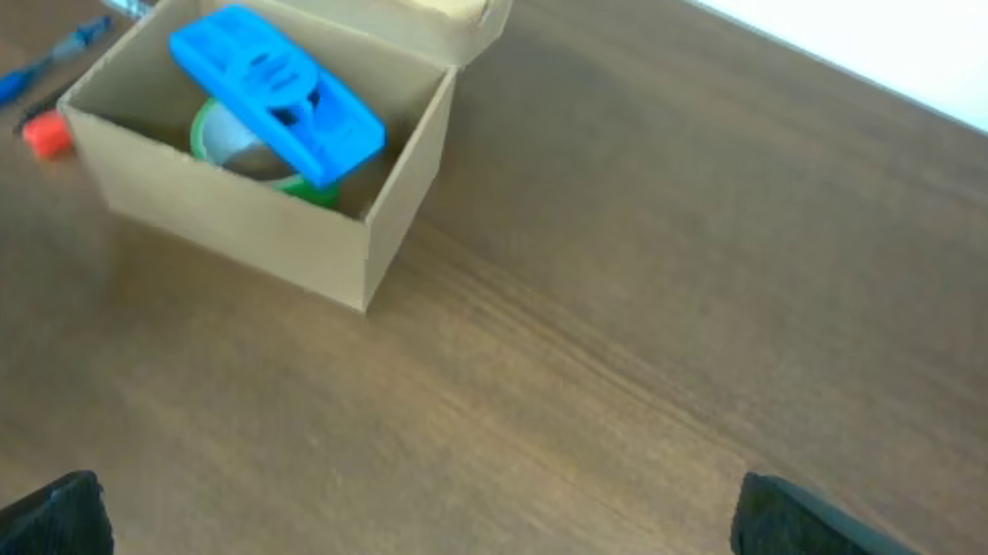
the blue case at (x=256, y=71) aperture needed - 57 millimeters
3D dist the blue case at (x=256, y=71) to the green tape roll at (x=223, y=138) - 52 millimeters
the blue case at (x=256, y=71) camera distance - 391 millimeters
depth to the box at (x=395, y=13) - 496 millimeters
